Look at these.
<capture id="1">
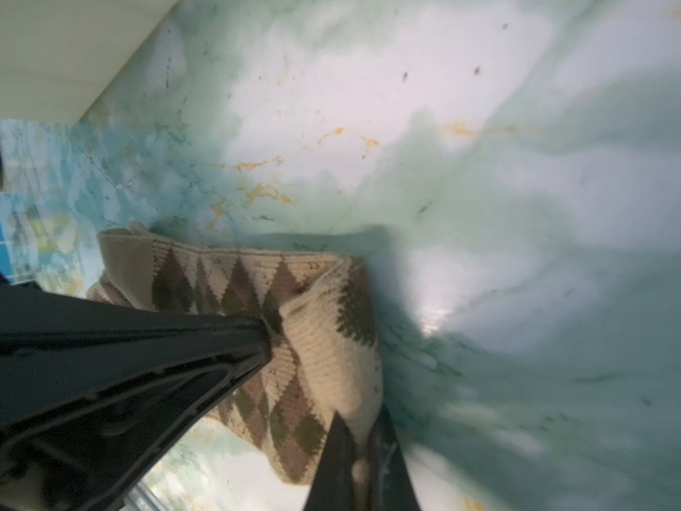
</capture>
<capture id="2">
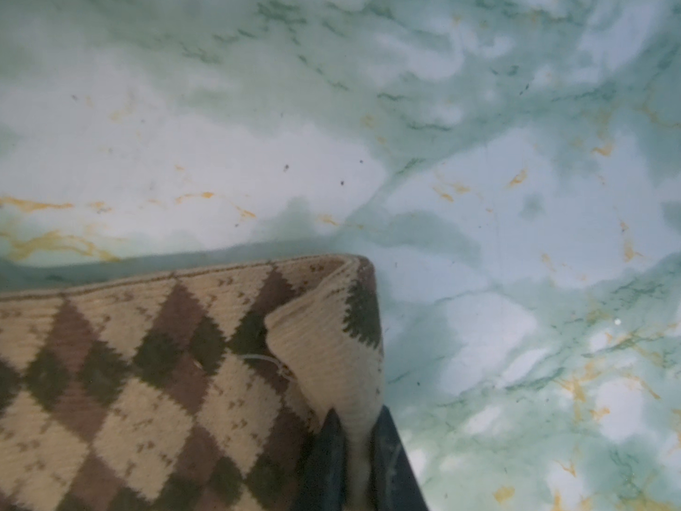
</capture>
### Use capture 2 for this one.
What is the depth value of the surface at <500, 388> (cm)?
12.3

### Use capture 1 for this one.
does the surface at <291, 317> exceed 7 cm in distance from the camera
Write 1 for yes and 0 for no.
1

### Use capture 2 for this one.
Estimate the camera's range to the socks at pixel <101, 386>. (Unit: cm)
8.9

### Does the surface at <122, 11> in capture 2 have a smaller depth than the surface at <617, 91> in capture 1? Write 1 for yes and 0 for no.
0

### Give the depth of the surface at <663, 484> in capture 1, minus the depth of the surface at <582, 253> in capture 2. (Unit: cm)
-5.7

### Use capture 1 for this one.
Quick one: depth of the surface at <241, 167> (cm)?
12.4

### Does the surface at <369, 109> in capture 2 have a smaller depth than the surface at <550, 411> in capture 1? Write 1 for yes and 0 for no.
0

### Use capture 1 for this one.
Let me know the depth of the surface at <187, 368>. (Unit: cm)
9.9

